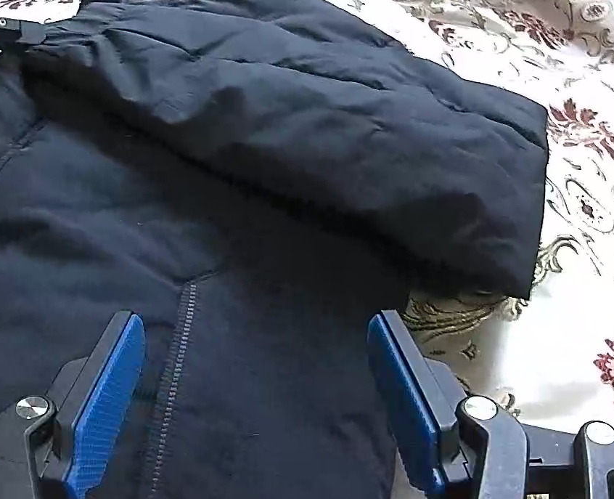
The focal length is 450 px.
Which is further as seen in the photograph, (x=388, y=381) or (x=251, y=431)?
(x=251, y=431)

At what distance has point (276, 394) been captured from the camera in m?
0.176

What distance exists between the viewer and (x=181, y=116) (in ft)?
0.719

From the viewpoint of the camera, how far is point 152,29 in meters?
0.262

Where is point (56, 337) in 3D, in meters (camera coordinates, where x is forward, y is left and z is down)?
(0.141, 0.089, 0.034)

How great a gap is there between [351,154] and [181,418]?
0.144 metres

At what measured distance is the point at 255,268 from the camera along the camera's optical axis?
206mm

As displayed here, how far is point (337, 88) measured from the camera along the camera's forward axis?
237 mm

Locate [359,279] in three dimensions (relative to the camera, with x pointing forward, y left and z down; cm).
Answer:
(22.4, -2.7, 1.5)

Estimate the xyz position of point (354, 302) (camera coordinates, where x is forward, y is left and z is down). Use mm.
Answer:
(216, -23, 26)

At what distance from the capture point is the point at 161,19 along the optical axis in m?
0.276

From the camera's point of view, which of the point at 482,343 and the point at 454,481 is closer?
the point at 454,481

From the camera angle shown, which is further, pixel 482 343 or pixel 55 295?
pixel 482 343

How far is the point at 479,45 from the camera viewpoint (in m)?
0.635

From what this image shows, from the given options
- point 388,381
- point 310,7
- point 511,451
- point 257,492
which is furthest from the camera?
point 310,7

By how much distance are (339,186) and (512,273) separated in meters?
0.098

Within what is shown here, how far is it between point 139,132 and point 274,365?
0.468ft

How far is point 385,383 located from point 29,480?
7.9 centimetres

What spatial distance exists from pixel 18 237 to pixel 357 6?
0.570 meters

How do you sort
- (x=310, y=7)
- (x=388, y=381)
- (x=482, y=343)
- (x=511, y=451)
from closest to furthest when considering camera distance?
(x=511, y=451) < (x=388, y=381) < (x=482, y=343) < (x=310, y=7)

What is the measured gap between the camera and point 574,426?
17.9 centimetres

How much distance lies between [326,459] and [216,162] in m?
0.151

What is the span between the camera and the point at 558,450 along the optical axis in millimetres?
72
